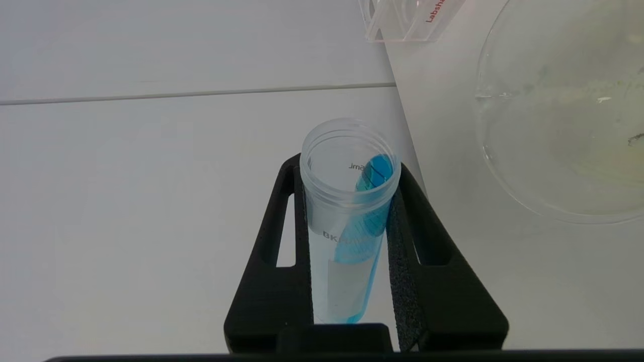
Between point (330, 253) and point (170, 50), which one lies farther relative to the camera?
point (170, 50)

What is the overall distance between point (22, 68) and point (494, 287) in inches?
20.05

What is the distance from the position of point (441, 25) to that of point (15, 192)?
41.5 centimetres

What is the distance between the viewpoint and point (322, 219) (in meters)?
0.110

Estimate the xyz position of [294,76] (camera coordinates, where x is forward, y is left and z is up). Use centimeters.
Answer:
(38.5, 2.9, 12.2)

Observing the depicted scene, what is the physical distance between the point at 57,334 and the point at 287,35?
379 millimetres

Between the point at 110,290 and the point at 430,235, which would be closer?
the point at 430,235

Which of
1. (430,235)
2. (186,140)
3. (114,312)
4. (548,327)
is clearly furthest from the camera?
(186,140)

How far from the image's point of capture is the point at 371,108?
398mm

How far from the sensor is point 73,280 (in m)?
0.283

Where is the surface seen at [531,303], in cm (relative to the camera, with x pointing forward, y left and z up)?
(25.6, -16.9, -10.0)

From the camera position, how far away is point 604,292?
199 millimetres

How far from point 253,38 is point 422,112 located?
218 mm

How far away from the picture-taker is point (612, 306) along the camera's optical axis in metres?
0.196

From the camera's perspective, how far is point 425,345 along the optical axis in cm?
6.6

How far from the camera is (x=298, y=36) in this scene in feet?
1.320

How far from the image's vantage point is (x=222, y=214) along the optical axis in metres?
0.323

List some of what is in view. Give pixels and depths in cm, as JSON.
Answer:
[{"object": "blue pigment", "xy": [370, 201], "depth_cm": 10.1}]
